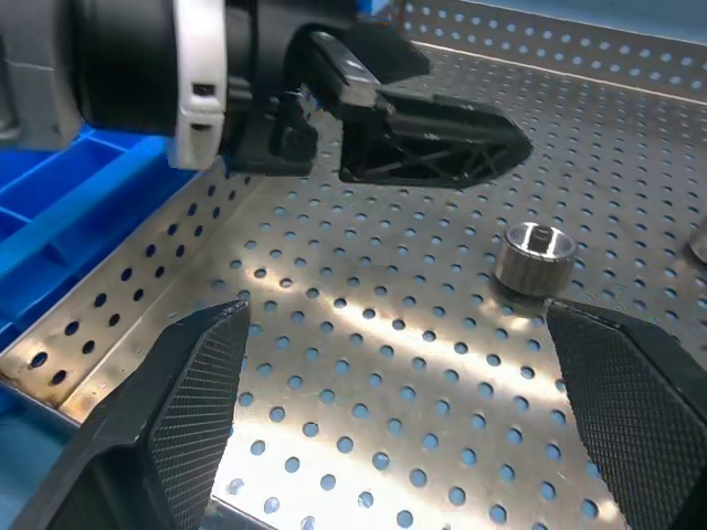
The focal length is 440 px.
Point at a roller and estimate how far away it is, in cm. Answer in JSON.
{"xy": [533, 257], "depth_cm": 21.2}
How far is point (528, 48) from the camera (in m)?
0.395
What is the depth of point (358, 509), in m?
0.163
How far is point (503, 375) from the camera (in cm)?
20.1
